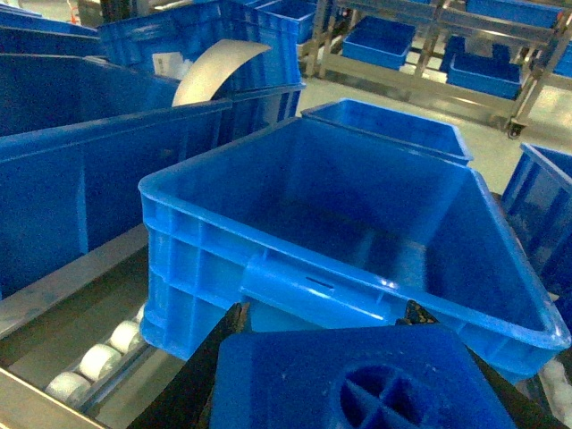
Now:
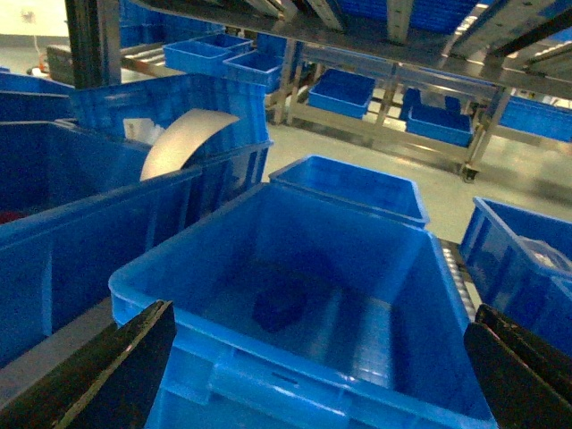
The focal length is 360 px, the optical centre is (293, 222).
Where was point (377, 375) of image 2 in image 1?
hidden
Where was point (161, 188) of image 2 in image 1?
[191, 116]
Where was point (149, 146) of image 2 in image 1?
[179, 80]
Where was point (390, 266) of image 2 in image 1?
[427, 207]
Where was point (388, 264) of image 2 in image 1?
[425, 204]
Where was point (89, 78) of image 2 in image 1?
[118, 15]
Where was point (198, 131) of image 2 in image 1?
[229, 60]
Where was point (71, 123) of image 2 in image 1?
[102, 59]
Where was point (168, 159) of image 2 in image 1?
[198, 88]
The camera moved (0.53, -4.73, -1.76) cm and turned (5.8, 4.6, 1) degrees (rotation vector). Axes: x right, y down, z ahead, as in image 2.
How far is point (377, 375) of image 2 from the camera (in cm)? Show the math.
Same point in image 1: hidden, so can't triangulate
Depth by eye ~ 50.0 cm
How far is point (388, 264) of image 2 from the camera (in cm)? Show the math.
Same point in image 1: (425, 204)
Lens distortion: small
With the camera's turn undone = (425, 204) rotated by (-5.8, -4.6, -1) degrees = (393, 238)
Shift in y = 238 - 264 = -26 px
Pixels from centre = 238 - 222 = 16 px
Depth = (focal length * move down - pixels from centre * move ahead) / shift = (360 * (-4.73) - 16 * (-1.76)) / (-26) = (-1702.8 - (-28.16)) / (-26) = -1674.64 / (-26) = 64.4 cm
